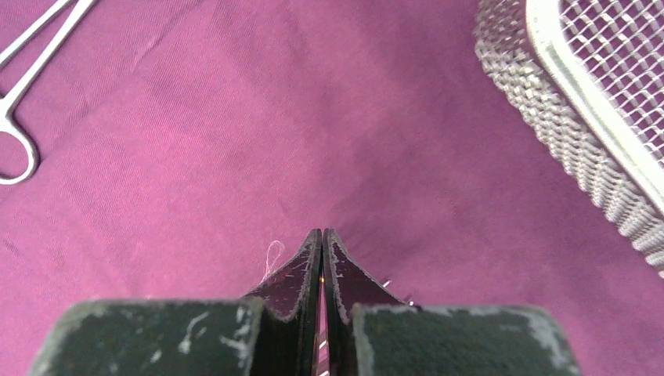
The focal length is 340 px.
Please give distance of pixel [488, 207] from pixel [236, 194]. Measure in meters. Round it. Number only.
0.12
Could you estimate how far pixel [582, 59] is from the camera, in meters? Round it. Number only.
0.14
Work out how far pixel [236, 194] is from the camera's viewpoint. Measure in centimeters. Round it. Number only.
16
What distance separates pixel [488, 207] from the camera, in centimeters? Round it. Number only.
15
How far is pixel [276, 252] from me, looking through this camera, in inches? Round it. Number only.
7
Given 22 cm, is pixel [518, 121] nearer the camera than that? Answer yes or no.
yes
